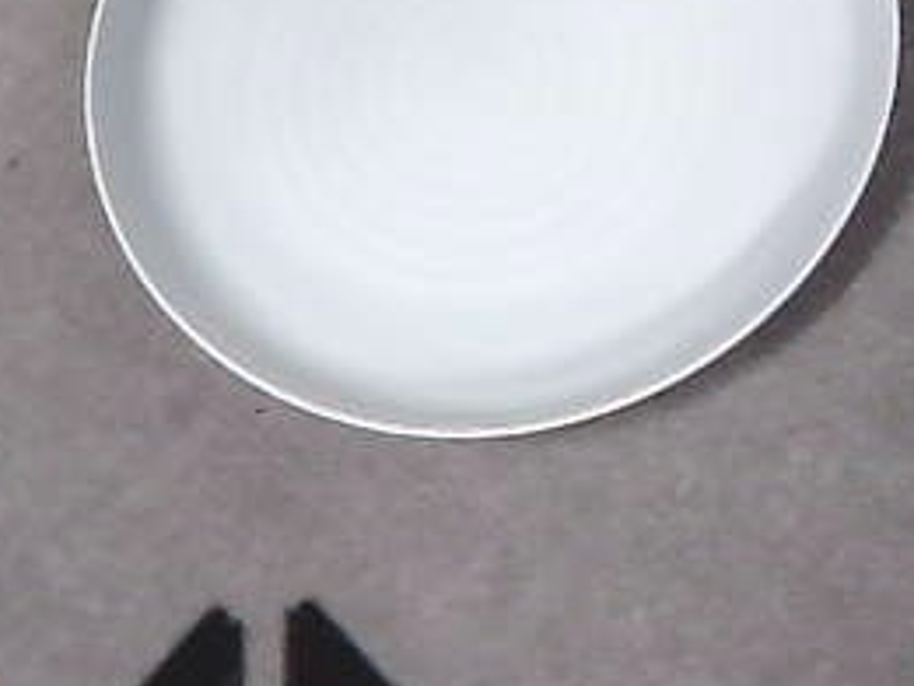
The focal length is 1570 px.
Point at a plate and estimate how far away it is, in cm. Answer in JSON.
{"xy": [495, 36], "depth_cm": 37.7}
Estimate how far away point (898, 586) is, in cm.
32.2
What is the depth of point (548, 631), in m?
0.337
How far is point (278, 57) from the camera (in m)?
0.390
